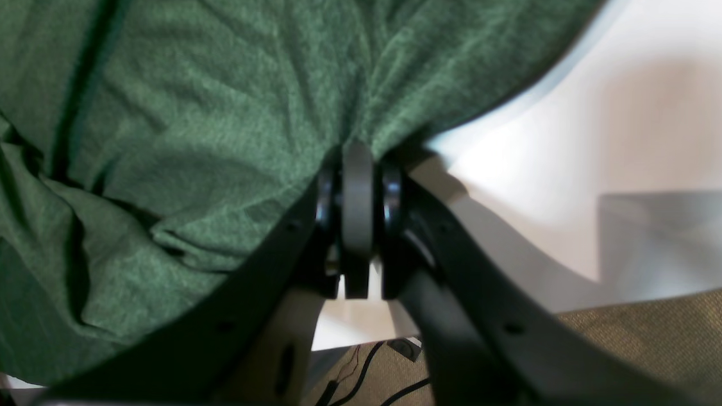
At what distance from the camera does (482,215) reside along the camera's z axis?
0.111 meters

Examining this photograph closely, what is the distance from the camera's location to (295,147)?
126 millimetres

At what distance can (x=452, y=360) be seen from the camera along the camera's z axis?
0.225ft

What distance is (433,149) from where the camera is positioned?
0.356 feet

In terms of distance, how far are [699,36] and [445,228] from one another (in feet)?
0.245

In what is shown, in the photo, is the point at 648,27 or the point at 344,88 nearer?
the point at 648,27

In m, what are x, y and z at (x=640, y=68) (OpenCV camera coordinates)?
(0.070, -0.034, 0.086)

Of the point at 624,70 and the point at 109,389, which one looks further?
the point at 624,70

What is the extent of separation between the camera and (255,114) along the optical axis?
13.3cm

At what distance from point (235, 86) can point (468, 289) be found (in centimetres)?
11.4

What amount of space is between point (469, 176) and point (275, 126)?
0.234 feet

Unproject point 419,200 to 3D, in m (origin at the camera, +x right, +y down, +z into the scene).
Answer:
(0.015, -0.001, 0.093)

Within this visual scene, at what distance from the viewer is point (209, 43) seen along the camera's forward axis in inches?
5.32

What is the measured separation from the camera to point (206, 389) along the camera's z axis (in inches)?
1.81

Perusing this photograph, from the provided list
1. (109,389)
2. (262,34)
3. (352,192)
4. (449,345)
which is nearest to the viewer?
(109,389)

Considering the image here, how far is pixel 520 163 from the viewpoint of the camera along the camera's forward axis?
10.3 centimetres

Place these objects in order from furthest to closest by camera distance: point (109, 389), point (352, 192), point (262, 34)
1. point (262, 34)
2. point (352, 192)
3. point (109, 389)

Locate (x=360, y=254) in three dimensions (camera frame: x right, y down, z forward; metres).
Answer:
(0.000, 0.014, 0.093)

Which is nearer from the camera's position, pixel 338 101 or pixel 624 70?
pixel 624 70

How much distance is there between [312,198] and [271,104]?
2.08 inches

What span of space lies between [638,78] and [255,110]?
11.9 centimetres

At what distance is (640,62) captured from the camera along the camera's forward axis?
86mm

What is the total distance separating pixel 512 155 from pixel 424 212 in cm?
3.7
